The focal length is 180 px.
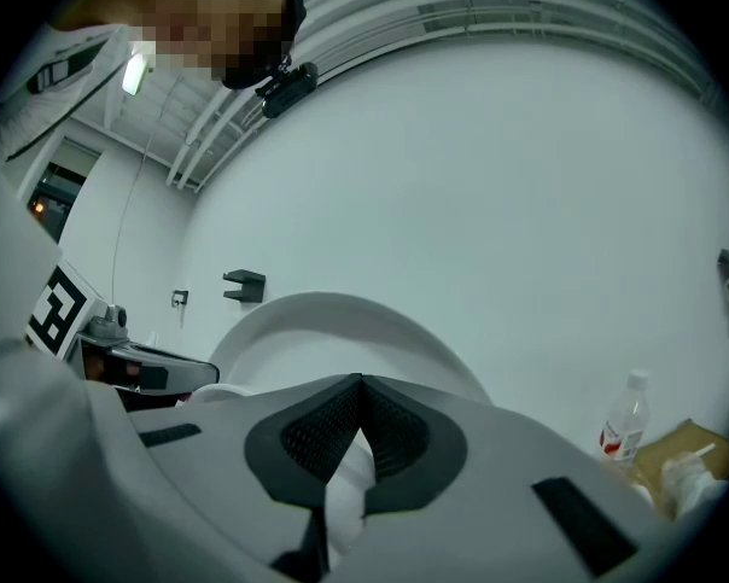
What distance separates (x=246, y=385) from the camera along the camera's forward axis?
0.618 ft

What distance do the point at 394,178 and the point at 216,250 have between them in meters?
1.08

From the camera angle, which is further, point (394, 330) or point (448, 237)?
point (448, 237)

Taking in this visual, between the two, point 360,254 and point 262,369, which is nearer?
point 262,369

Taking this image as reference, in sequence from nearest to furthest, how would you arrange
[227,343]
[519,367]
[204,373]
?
1. [204,373]
2. [227,343]
3. [519,367]

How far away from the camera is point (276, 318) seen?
0.634ft

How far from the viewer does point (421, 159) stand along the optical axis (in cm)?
42.2

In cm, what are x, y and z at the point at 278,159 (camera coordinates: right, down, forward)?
(-46.5, -70.7, 80.1)

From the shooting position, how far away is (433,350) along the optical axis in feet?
0.40

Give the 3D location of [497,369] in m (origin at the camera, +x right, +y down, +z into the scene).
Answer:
(0.237, 0.141, 0.269)

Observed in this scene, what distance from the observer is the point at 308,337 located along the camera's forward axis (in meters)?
0.19

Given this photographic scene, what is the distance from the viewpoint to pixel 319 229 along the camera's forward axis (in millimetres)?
531

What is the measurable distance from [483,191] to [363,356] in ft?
1.41

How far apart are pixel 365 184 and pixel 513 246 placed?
1.369ft

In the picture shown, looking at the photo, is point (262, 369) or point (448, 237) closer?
point (262, 369)

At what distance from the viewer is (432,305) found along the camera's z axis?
34.7 cm

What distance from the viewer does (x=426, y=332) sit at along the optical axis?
0.12 metres

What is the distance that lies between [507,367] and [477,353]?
62 mm

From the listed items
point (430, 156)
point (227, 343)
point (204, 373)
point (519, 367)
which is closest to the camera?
point (204, 373)

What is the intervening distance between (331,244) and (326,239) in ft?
0.09

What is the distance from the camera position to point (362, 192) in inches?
19.15

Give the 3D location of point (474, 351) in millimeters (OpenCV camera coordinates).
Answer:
(201, 110, 295)

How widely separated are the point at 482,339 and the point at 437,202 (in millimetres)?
312
